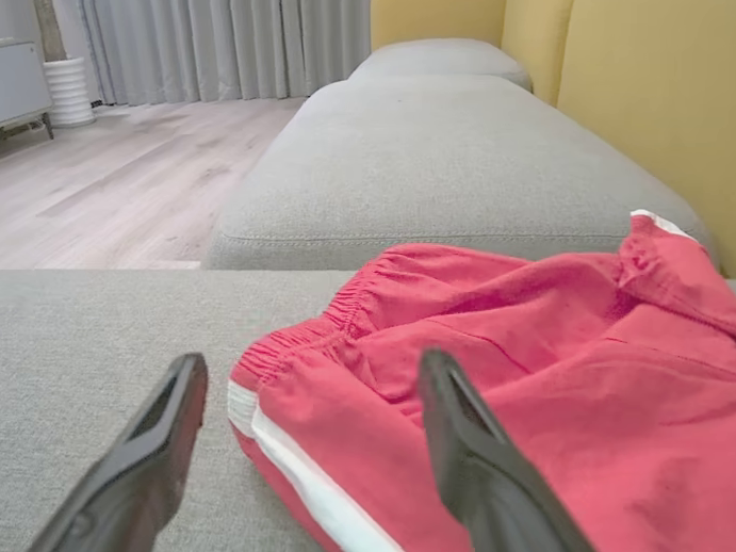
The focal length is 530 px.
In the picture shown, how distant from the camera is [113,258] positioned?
1.33m

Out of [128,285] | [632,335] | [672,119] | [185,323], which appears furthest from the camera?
[672,119]

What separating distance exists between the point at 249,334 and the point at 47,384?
0.361 feet

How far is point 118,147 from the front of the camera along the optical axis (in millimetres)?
2460

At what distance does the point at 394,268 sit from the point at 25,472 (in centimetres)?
20.9

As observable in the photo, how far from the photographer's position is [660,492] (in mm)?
188

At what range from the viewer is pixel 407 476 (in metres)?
0.15

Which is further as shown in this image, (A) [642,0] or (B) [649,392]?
(A) [642,0]

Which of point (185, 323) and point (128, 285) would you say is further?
point (128, 285)

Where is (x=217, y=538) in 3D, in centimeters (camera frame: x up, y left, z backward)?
(-9.3, 5.3, -17.4)

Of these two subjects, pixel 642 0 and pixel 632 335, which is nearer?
pixel 632 335

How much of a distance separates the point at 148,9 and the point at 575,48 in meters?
3.07

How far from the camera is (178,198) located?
68.77 inches

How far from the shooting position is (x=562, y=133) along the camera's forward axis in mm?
829

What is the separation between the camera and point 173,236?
4.802 ft

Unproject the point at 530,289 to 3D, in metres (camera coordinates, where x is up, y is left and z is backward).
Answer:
(-0.008, -0.088, -0.298)

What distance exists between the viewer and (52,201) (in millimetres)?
1769

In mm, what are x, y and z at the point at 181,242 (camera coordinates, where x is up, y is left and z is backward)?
(94, 514, -1418)

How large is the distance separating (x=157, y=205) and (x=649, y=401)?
1.72 m

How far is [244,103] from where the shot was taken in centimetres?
341.7

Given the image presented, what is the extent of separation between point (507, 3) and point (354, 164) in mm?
2092

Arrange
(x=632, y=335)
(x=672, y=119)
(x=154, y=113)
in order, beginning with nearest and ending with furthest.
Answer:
(x=632, y=335)
(x=672, y=119)
(x=154, y=113)

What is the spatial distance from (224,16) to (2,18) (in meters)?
1.28
